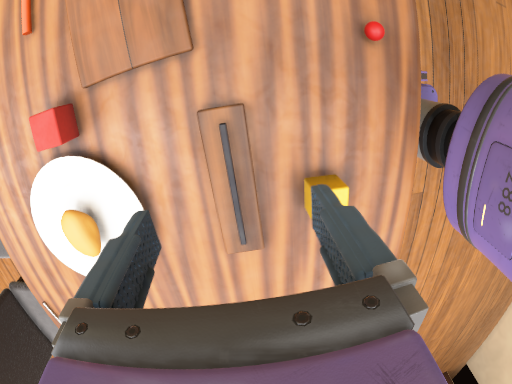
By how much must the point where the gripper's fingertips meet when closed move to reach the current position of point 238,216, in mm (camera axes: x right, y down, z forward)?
(-10, 18, 210)

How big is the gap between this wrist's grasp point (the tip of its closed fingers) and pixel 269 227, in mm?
252

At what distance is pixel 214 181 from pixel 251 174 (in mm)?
50

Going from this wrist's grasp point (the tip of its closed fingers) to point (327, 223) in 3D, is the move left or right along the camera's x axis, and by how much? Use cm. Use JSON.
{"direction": "right", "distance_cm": 4.6}

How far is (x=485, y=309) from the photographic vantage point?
212.6 cm

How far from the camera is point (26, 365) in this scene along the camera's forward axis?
65.7 centimetres

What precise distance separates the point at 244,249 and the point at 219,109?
8.31 inches

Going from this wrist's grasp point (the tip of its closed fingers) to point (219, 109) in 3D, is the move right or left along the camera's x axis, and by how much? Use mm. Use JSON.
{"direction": "left", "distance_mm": 30}

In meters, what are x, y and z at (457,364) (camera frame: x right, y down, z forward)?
(3.532, 3.024, 2.906)

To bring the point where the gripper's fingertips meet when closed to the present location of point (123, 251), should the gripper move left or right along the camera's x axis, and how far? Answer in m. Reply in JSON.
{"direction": "left", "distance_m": 0.046}

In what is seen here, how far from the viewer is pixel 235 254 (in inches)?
16.31

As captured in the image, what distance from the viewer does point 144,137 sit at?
12.75 inches

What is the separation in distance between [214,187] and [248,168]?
0.053m

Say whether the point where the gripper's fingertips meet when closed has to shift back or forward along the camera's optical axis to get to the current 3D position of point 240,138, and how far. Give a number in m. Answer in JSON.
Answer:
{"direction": "forward", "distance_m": 0.174}

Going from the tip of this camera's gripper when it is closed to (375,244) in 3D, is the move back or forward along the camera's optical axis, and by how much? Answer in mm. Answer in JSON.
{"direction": "back", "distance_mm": 62}

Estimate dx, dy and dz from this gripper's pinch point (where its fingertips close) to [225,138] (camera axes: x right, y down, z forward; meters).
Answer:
(-0.023, -0.081, 0.164)

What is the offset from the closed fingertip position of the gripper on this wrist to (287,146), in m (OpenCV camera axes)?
(0.057, -0.077, 0.196)

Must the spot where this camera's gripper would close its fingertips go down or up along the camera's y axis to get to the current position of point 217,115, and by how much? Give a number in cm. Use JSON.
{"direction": "up", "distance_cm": 11.0}

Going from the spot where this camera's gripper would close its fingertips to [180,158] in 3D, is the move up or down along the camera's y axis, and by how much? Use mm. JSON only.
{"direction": "up", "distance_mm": 61}

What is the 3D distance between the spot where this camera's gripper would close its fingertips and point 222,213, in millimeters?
218
